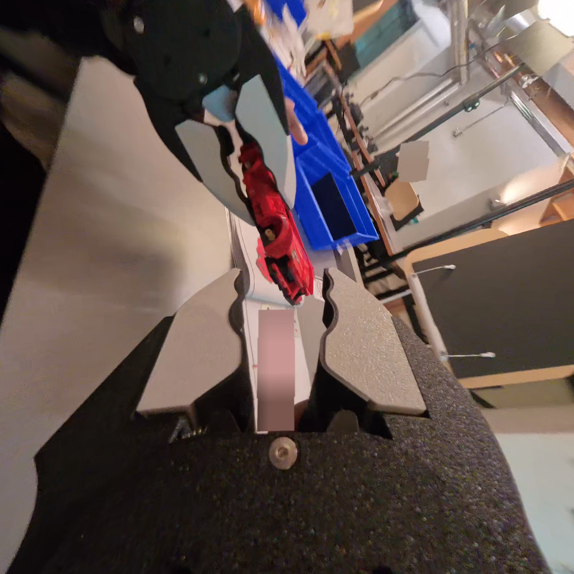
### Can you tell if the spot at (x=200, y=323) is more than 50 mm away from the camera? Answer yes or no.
Yes.

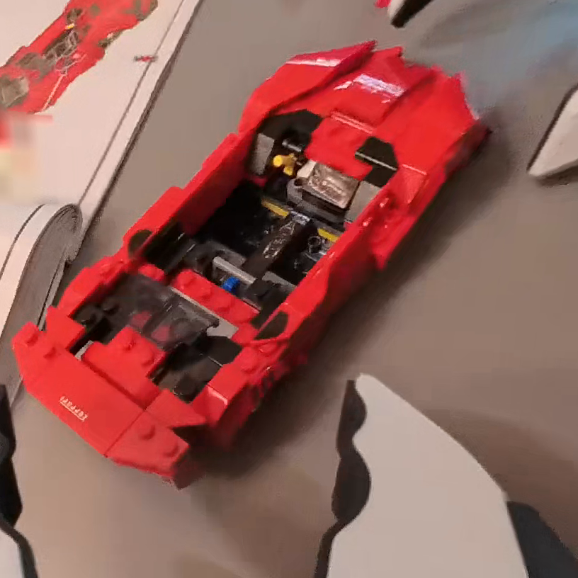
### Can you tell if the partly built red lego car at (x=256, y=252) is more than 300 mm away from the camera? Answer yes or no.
No.

